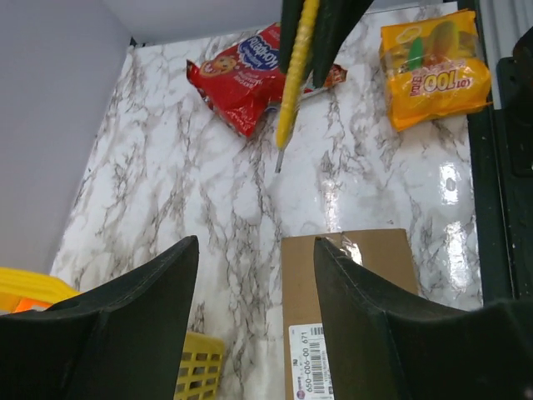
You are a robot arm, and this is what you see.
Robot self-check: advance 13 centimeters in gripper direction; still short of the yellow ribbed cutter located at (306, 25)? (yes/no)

No.

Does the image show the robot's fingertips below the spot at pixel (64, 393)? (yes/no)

No.

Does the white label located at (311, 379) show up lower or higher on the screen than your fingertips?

Lower.

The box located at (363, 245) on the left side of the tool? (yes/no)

No.

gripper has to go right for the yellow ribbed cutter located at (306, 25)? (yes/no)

Yes.

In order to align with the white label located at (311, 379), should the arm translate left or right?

Right.

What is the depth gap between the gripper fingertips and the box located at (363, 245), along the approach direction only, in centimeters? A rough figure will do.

Around 12 centimeters.

